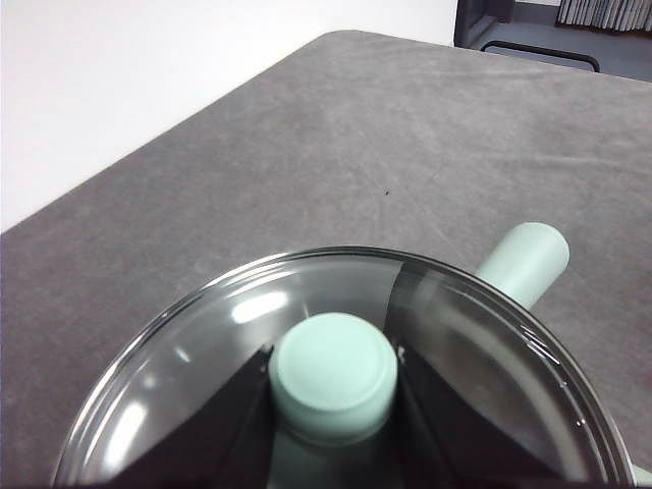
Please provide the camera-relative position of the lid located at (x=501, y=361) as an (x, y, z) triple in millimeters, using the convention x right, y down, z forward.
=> (62, 43, 170)
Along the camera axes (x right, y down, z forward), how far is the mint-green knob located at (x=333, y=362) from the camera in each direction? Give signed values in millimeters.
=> (0, 27, 108)
